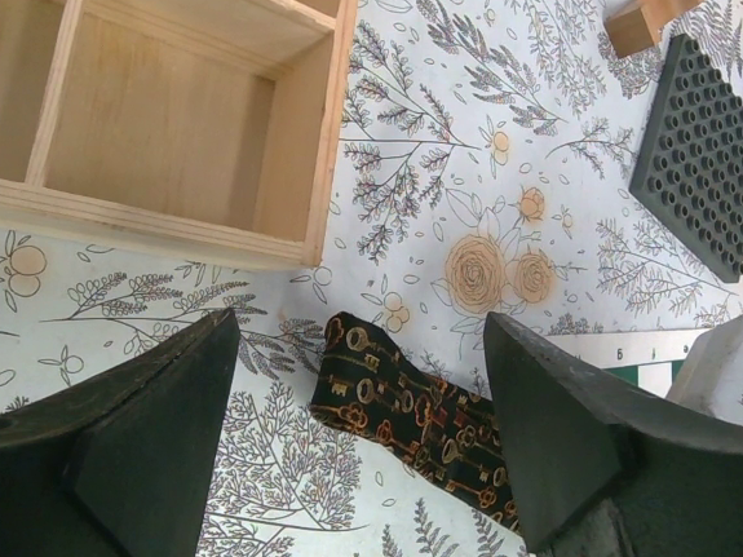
left or right of the gripper, the wooden box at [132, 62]? Answer in a sentence.
To reach the wooden box, the hand has to go left.
please estimate depth for the wooden box
Answer in a sentence.
The estimated depth of the wooden box from the camera is 7.7 in.
